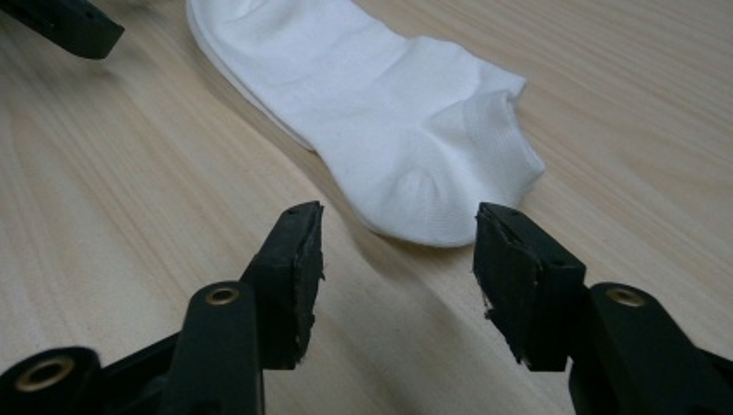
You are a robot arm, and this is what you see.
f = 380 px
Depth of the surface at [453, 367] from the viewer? It's roughly 111 millimetres from the lens.
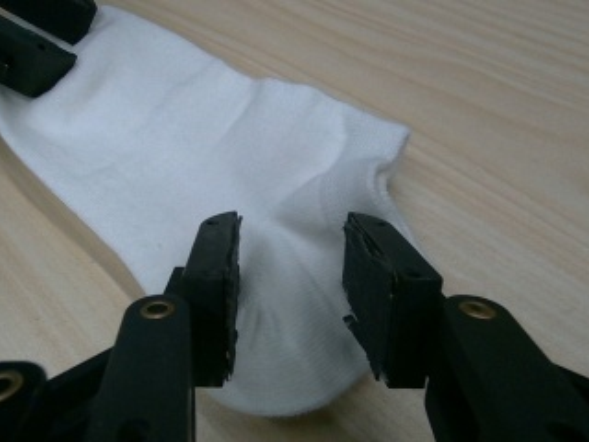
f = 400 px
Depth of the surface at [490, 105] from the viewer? It's roughly 153 millimetres from the lens.
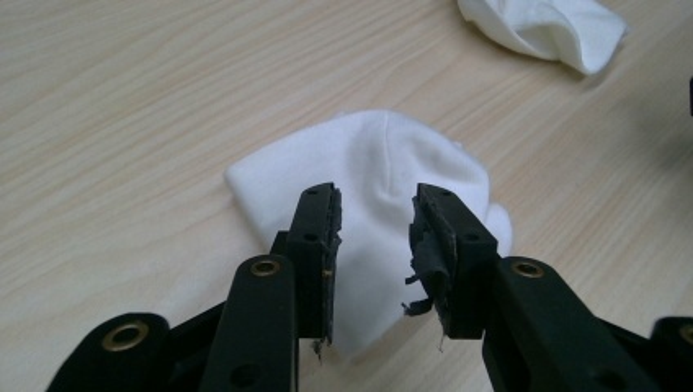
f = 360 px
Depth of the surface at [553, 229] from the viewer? It's roughly 152 millimetres from the lens.
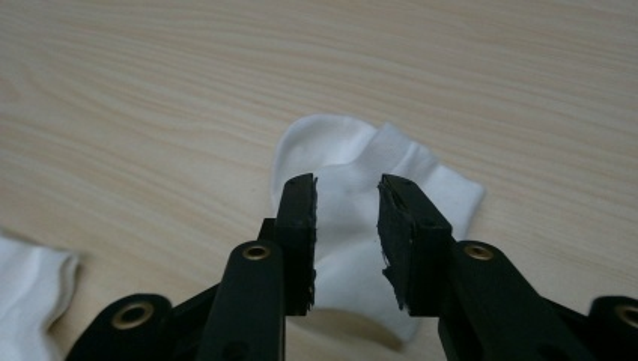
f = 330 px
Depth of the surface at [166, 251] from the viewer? It's roughly 160 millimetres from the lens.
